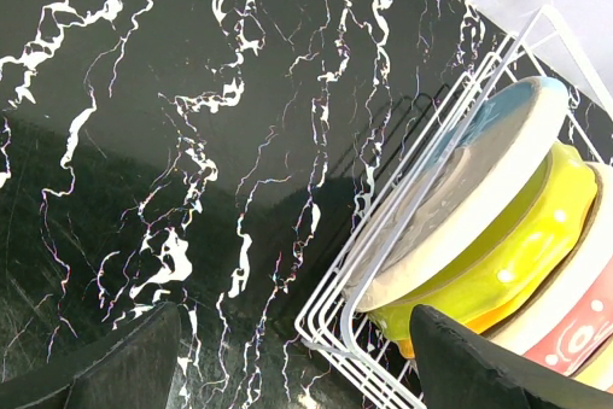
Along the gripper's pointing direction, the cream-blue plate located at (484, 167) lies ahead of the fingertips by 127 mm.
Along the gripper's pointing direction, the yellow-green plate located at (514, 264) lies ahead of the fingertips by 89 mm.
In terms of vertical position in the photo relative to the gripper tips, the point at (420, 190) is further up.
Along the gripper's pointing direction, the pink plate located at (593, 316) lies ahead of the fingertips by 79 mm.
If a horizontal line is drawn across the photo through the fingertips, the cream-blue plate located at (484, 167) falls above it.
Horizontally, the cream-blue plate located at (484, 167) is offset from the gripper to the right.
